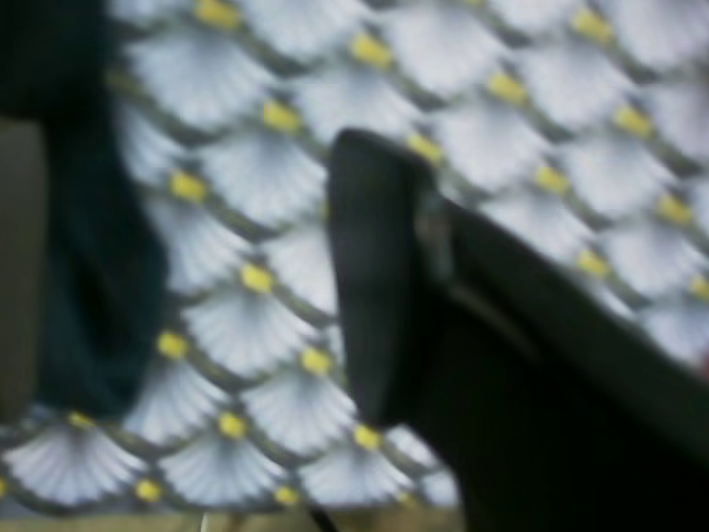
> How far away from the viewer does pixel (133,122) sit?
Depth: 15.3 cm.
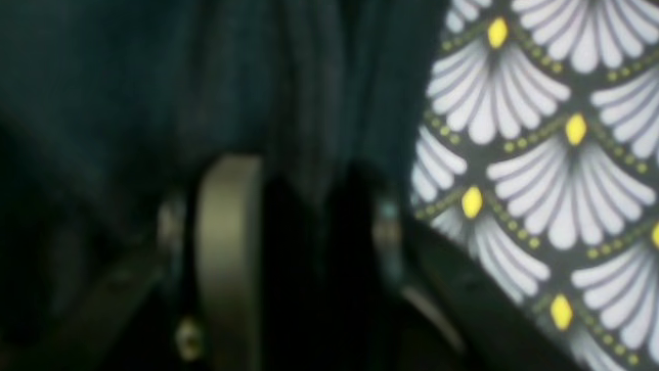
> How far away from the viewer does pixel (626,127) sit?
Depth: 14.1 cm.
